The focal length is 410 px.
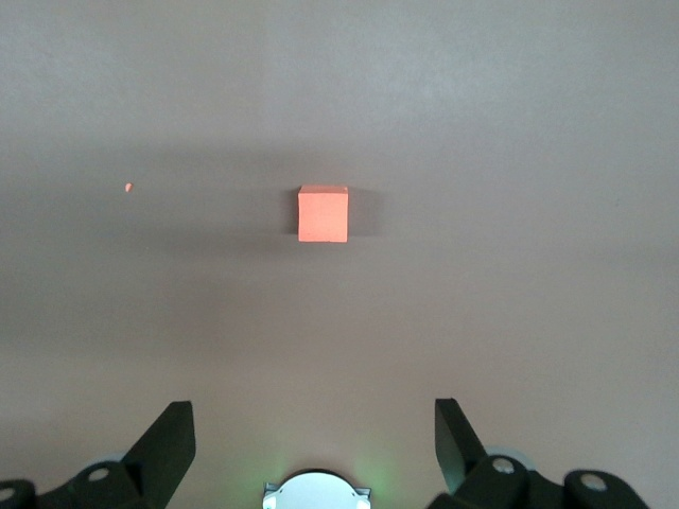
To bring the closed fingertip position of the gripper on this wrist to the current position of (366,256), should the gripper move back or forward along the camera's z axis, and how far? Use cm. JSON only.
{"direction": "forward", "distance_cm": 40.3}

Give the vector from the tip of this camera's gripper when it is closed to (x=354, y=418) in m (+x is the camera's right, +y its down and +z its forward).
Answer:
(0.031, 0.202, 0.496)

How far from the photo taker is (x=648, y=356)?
618 millimetres

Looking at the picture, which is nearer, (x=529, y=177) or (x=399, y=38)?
(x=399, y=38)

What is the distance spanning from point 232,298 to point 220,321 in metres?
0.044

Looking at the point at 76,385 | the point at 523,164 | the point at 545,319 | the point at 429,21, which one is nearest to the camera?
the point at 429,21

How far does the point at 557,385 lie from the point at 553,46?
0.485 meters

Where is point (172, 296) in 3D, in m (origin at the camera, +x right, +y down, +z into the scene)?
(-0.244, 0.058, 0.588)

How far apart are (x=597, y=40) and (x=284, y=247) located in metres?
0.455

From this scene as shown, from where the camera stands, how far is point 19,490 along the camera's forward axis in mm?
96

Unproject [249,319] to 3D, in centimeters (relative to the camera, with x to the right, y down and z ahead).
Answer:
(-13.5, 9.3, 60.1)

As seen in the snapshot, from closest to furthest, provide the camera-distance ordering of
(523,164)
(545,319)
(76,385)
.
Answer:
1. (523,164)
2. (545,319)
3. (76,385)

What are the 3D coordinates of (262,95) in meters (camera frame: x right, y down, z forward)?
(-0.097, -0.195, 0.497)

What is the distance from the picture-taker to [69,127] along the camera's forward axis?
0.510m

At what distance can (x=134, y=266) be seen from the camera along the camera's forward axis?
573mm

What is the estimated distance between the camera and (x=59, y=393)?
64.7 centimetres

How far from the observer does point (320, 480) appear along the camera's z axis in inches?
27.02

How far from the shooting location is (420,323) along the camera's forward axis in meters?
0.602

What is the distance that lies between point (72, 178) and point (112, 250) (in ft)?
0.347

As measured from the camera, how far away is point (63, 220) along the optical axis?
551mm

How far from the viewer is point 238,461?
0.693 metres

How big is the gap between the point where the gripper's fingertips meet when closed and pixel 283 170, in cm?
40.8

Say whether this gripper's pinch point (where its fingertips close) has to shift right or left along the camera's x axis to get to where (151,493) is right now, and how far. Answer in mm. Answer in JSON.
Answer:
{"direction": "left", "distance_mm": 44}

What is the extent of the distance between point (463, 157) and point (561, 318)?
28.5cm

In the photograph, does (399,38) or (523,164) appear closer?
(399,38)

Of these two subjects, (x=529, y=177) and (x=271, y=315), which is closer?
(x=529, y=177)

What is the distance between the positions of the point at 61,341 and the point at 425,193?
580mm
